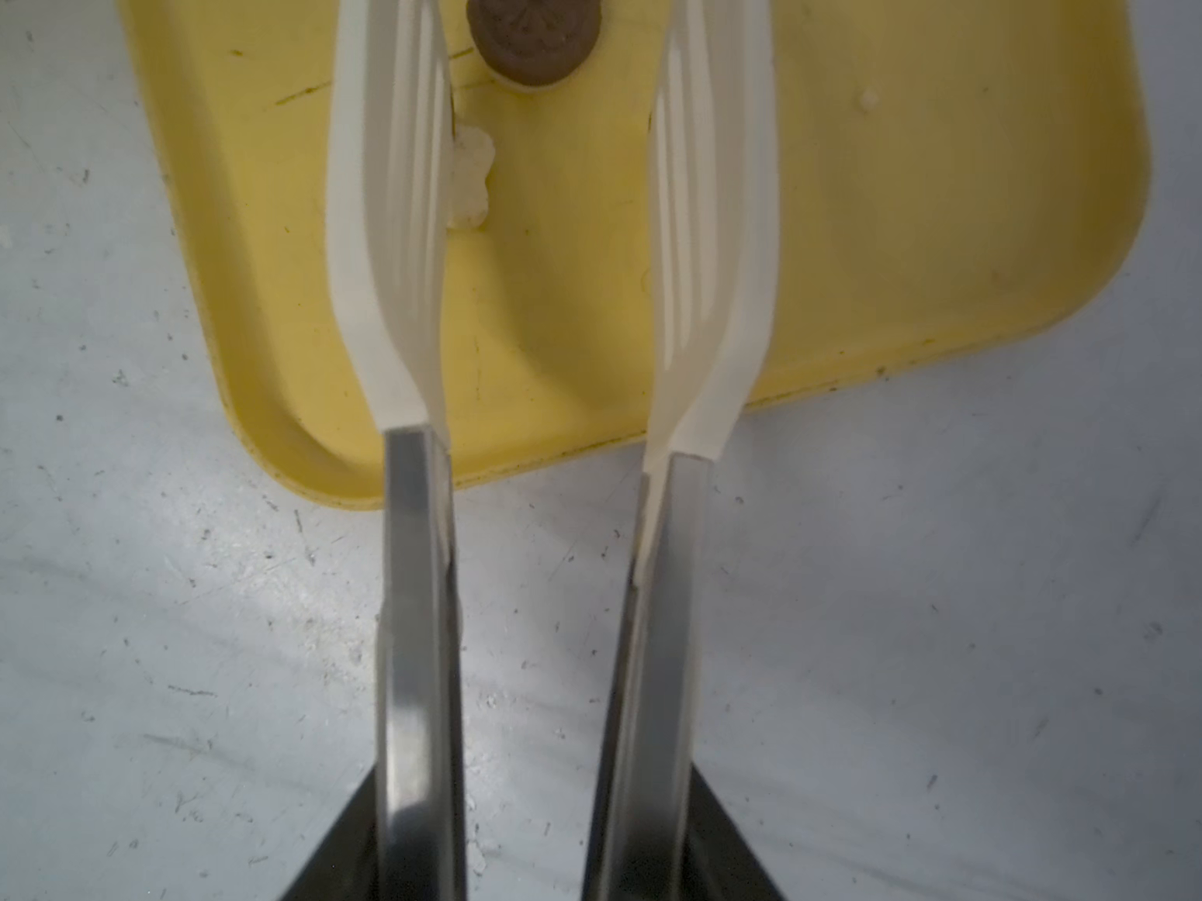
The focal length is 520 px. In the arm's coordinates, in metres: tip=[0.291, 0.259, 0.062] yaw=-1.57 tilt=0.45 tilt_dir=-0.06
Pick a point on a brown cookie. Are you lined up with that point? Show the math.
Brown cookie: at (529, 39)
Going straight down, the gripper lands at: (531, 665)
Gap right in the image ~ -0.002 m
Gap up in the image ~ 0.144 m
Image right, in the arm's axes = (cos(yaw), sin(yaw)) = (cos(-1.57), sin(-1.57)) = (0.001, -1.000)
Image up, in the arm's axes = (-sin(yaw), cos(yaw)) = (1.000, 0.001)
Move = gap right * image right + gap up * image up = -0.002 * (0.001, -1.000) + 0.144 * (1.000, 0.001) = (0.144, 0.002) m
New position = tip + move = (0.291, 0.259) + (0.144, 0.002) = (0.435, 0.261) m
Distance to move = sqrt(0.144**2 + 0.002**2) = 0.144 m
Lined up (within 0.02 m)? 0.144 >= 0.02, so no
